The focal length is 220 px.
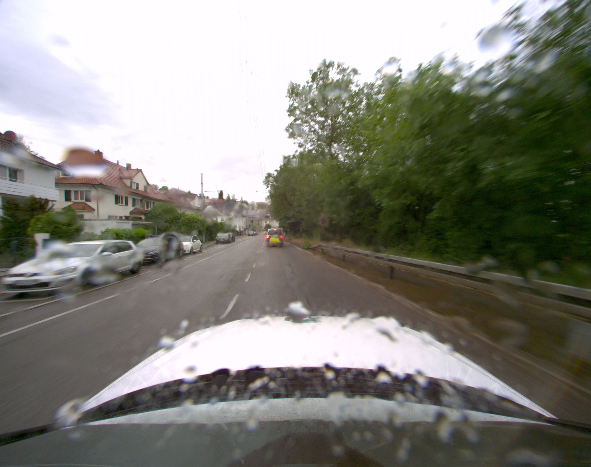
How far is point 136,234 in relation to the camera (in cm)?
1675

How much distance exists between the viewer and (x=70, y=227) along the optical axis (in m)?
11.0

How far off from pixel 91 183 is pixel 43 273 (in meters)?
26.1

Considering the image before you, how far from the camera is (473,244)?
689 centimetres

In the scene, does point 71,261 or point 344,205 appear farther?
point 344,205

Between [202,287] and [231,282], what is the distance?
841 mm

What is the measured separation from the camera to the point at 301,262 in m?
11.1

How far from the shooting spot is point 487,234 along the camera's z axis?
6.88 m

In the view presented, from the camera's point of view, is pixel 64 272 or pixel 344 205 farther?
pixel 344 205

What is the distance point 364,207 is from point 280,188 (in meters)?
22.9

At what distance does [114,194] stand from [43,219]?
21188 millimetres

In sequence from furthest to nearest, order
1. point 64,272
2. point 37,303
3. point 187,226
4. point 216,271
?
point 187,226
point 216,271
point 64,272
point 37,303

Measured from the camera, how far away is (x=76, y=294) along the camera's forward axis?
6.23 metres

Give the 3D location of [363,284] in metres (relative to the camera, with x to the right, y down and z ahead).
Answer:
(1.79, 1.47, 6.22)

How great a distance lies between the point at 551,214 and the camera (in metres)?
6.86

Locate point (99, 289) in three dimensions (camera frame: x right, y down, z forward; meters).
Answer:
(-6.26, 1.77, 6.93)

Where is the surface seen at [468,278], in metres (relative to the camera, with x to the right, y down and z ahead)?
(2.79, 0.74, 3.65)

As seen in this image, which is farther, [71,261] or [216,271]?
[216,271]

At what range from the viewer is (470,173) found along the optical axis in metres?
5.90

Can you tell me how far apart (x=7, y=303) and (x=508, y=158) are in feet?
41.7

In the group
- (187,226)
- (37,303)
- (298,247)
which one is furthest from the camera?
(187,226)

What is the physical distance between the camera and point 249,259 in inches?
514

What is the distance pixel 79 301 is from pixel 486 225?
12070 mm
